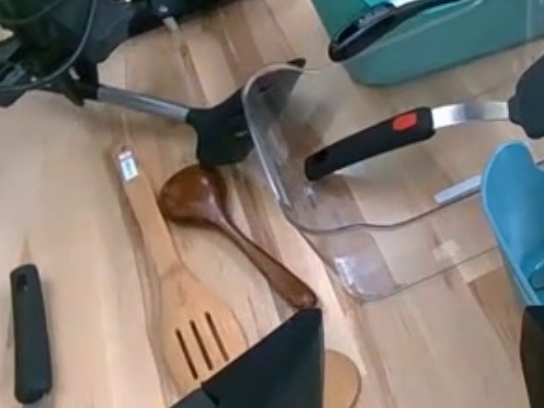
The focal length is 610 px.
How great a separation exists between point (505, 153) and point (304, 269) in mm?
193

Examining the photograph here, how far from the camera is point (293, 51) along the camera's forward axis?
63.4cm

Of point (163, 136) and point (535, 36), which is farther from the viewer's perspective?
point (163, 136)

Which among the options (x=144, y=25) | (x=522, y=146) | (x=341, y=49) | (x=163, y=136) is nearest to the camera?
(x=522, y=146)

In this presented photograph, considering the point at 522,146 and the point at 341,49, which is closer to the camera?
the point at 522,146

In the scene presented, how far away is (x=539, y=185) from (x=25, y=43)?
43.9 cm

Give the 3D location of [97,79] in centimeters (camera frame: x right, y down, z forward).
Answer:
(-17.0, -12.5, 64.7)

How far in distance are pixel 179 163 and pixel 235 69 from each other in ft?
0.41

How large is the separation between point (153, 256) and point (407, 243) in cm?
21.1

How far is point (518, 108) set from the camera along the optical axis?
0.41 m

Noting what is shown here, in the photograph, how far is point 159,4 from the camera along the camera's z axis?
28.39 inches

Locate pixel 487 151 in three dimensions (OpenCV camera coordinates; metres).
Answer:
(0.175, -0.043, 0.471)

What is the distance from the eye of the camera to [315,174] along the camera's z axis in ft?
1.62

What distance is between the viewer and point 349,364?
0.40 meters

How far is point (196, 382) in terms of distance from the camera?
428 mm

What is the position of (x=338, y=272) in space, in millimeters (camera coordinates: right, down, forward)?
(51, 52, 452)

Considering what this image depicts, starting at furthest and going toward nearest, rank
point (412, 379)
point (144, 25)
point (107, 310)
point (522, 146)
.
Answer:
point (144, 25), point (107, 310), point (412, 379), point (522, 146)

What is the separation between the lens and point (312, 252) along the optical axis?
18.55 inches

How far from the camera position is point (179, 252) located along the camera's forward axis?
0.52 meters

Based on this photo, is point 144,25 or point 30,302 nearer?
point 30,302

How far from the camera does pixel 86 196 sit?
0.60 meters

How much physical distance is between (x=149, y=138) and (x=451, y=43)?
0.994 ft

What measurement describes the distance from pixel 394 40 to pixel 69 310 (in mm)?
340
